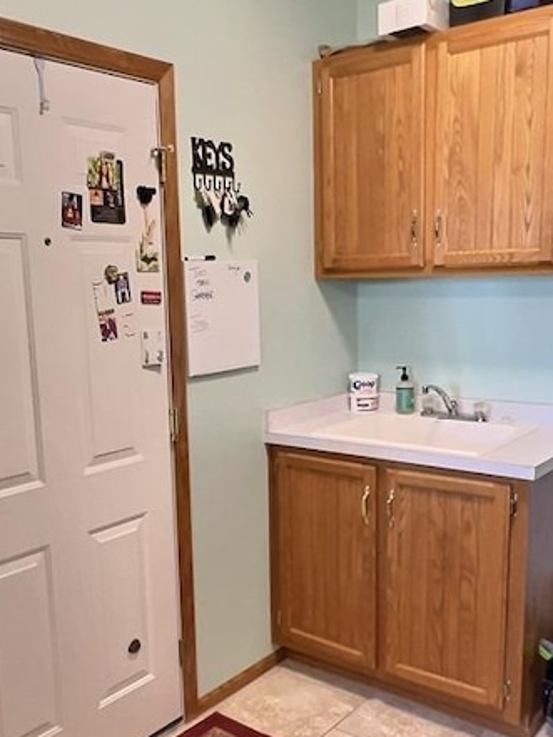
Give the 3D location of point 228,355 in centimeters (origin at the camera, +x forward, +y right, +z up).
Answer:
(261, -16, 4)

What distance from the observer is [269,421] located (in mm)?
2817

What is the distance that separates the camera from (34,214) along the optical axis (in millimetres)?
2041

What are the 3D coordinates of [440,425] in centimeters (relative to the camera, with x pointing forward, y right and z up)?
(294, 61, -22)

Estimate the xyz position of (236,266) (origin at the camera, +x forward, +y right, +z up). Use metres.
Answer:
(2.62, -0.13, 0.33)

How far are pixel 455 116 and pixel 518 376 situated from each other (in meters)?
0.92

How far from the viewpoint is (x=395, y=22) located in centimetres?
265

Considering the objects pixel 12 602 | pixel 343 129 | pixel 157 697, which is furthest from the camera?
pixel 343 129

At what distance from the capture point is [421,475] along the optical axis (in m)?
2.46

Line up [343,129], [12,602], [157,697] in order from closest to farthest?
[12,602], [157,697], [343,129]

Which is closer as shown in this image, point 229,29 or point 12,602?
point 12,602

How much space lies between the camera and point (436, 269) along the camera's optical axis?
8.92 feet

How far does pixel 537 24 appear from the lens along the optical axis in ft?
8.06

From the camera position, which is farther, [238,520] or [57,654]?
[238,520]

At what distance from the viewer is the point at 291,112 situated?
9.38 feet

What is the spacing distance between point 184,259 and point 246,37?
0.79m

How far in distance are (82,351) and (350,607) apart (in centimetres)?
129

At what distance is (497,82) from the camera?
2.54m

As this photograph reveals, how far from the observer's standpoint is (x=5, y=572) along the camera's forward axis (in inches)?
78.7

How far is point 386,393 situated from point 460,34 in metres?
1.28

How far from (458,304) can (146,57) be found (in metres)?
1.40

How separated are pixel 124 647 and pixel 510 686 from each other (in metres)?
1.18
